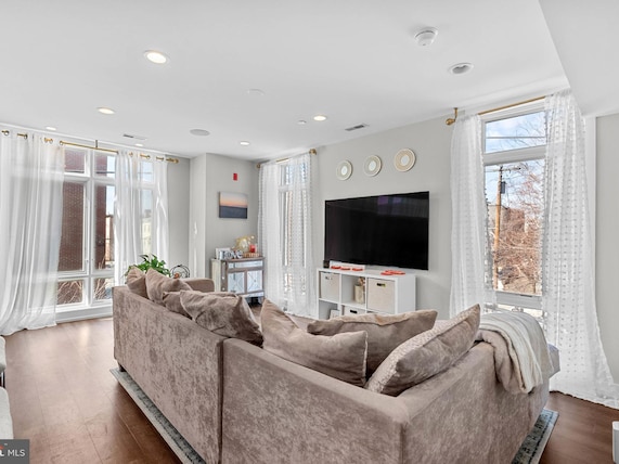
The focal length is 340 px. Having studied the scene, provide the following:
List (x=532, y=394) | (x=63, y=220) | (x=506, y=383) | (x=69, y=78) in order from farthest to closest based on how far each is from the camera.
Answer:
(x=63, y=220) > (x=69, y=78) > (x=532, y=394) > (x=506, y=383)

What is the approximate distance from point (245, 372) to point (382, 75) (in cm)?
236

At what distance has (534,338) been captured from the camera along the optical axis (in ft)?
6.27

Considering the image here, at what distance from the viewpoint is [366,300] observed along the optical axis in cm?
386

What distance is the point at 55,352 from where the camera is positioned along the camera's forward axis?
339cm

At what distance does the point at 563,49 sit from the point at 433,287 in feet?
7.87

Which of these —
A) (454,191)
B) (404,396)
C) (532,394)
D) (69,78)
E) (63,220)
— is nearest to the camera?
(404,396)

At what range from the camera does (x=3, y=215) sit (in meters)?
3.97

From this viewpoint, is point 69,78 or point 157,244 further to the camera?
point 157,244

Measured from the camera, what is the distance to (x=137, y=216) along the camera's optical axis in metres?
4.98

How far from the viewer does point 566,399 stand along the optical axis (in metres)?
2.68

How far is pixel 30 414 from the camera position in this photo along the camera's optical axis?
7.36ft

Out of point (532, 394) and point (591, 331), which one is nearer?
point (532, 394)

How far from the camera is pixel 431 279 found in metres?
3.69

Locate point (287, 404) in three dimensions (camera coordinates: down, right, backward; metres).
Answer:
(0.65, -0.08, -1.28)

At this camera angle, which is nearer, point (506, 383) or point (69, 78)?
point (506, 383)

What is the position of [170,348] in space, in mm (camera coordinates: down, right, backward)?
(687, -820, -1994)

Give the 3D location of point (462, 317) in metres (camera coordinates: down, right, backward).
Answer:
(0.38, 0.68, -1.55)

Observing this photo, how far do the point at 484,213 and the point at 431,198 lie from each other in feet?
1.88

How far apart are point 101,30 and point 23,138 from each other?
10.1ft

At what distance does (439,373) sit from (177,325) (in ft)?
4.61

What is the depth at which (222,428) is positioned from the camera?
161 cm

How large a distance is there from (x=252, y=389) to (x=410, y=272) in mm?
2815
